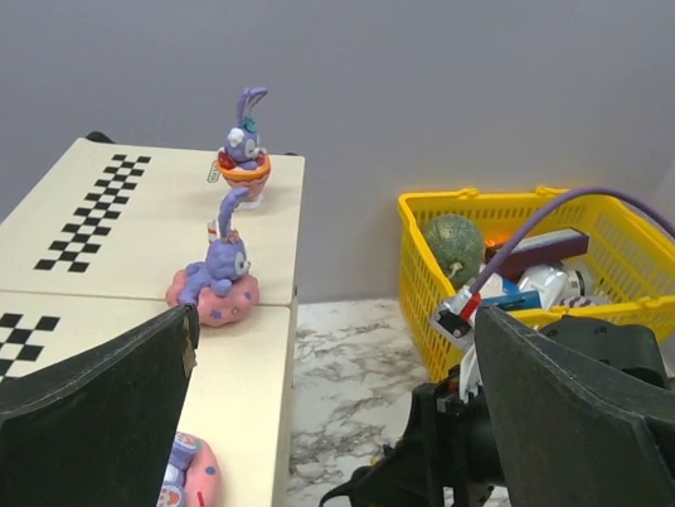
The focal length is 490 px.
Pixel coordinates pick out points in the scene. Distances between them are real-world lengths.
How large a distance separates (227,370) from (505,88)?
0.68m

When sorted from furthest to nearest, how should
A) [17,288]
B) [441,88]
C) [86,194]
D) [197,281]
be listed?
[441,88]
[86,194]
[17,288]
[197,281]

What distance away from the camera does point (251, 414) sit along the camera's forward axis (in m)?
0.29

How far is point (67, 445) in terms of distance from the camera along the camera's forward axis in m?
0.09

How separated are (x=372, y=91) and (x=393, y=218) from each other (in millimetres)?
248

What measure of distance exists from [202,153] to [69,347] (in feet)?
0.90

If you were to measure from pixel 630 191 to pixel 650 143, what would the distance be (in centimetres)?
10.8

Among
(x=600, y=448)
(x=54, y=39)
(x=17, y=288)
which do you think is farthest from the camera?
(x=54, y=39)

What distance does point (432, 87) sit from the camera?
0.77 metres

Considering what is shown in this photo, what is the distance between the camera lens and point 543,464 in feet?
0.31

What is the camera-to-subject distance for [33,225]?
0.42 m

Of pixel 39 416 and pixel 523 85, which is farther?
pixel 523 85

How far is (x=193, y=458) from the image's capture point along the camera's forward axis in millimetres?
256

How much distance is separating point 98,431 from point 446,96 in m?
0.78

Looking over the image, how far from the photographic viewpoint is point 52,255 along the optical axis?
15.56 inches

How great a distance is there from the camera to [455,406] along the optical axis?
342 millimetres

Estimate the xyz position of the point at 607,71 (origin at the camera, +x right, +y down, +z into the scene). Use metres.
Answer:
(0.458, -0.308, 0.812)

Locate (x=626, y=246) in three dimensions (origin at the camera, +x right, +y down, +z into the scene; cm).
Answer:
(54.4, -1.3, 90.3)

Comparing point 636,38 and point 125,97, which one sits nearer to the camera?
point 125,97

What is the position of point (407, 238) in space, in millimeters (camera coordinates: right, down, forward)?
(124, -26, 867)

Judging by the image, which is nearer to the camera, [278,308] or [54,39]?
[278,308]

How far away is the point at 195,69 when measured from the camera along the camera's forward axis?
68.2cm

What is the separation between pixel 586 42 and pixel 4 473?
91.0 centimetres
